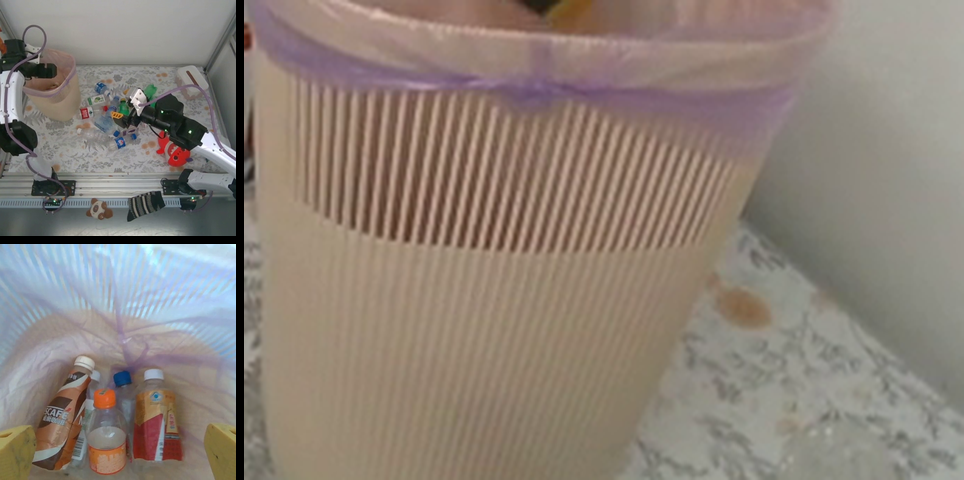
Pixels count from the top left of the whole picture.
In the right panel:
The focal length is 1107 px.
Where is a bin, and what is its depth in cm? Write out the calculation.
Position in the image: (514, 264)
Edge pixels: (260, 163), (758, 173)
Span in the image = √((758 − 260)² + (173 − 163)²) = 498 px
True span ≈ 21.3 cm
Depth = focal length × true span / span in the image = 1107 × 21.3 / 498 = 47.3 cm
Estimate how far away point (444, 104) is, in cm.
40.3
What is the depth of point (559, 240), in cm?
44.8
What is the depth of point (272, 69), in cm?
43.7
